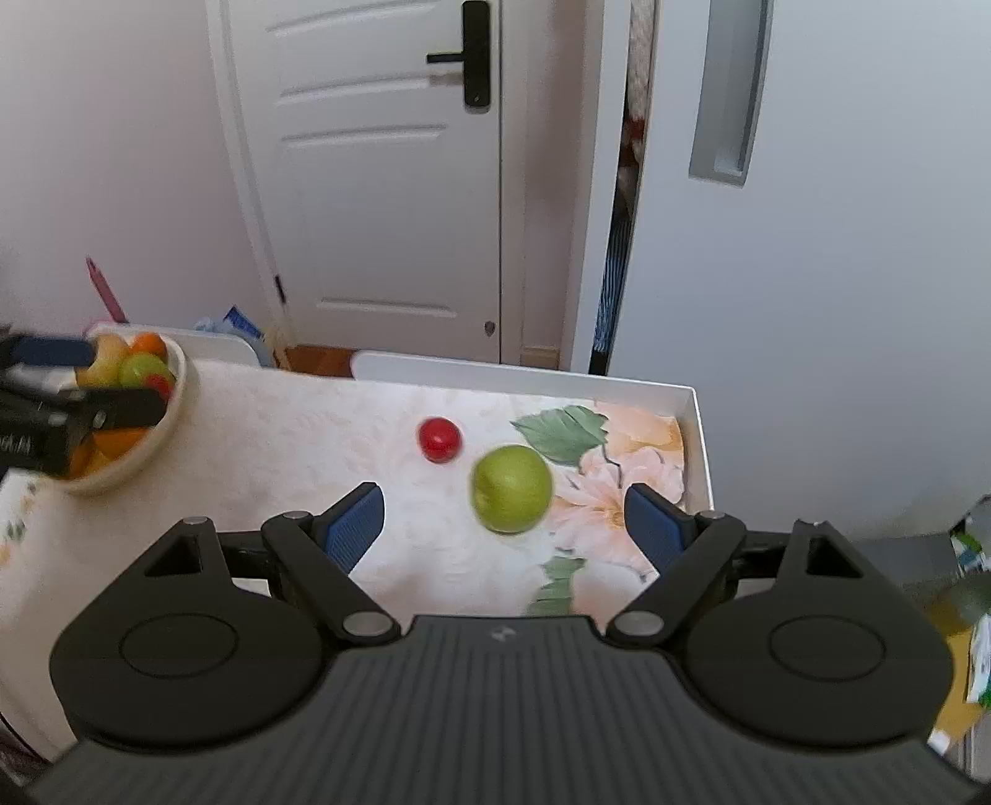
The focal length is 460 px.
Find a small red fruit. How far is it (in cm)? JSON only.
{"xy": [438, 438], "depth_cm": 29.4}
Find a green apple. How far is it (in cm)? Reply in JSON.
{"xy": [511, 488], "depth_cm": 24.3}
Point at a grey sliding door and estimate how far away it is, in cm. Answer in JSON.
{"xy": [806, 248], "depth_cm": 26.5}
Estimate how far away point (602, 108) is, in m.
0.236
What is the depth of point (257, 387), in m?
0.348
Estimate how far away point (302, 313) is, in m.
1.395
